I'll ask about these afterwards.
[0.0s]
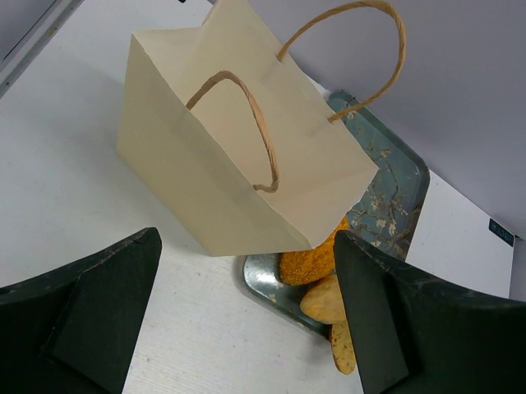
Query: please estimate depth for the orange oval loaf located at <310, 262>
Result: about 0.509 metres
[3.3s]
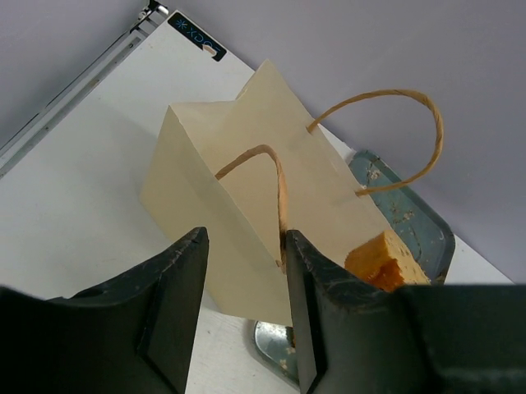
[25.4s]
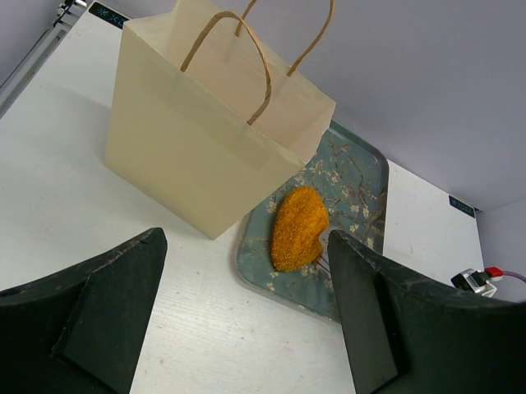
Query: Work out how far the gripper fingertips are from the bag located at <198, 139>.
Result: about 0.227 metres
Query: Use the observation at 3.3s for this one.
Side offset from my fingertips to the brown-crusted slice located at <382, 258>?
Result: right by 0.067 metres
